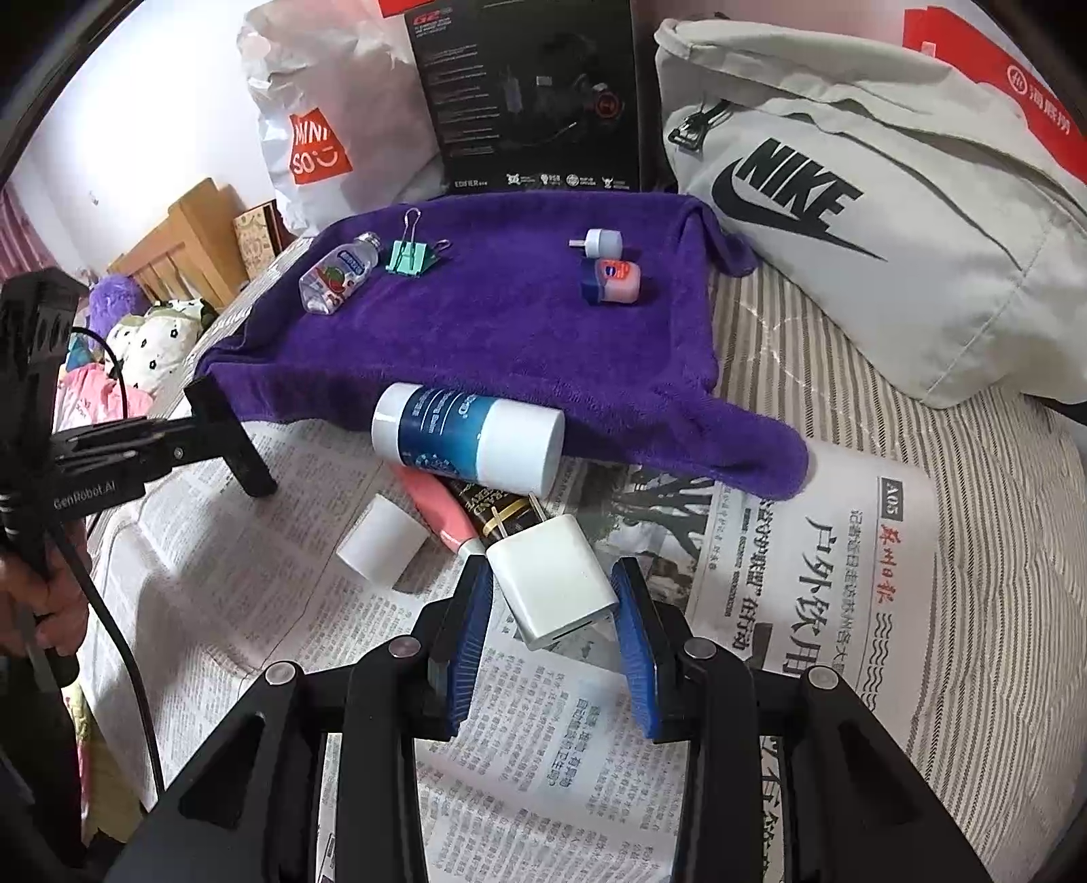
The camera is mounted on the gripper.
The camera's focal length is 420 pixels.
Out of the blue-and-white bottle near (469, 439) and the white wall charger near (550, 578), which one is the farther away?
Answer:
The blue-and-white bottle.
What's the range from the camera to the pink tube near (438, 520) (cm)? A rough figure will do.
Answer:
Approximately 17 centimetres.
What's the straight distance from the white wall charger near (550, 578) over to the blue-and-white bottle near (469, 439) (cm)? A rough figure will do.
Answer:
Approximately 7 centimetres.
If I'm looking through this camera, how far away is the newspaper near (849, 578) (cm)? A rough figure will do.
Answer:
Approximately 14 centimetres.
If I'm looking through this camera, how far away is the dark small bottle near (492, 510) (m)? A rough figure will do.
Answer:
Approximately 0.17 metres.
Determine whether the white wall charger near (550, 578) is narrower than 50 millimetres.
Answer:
Yes.
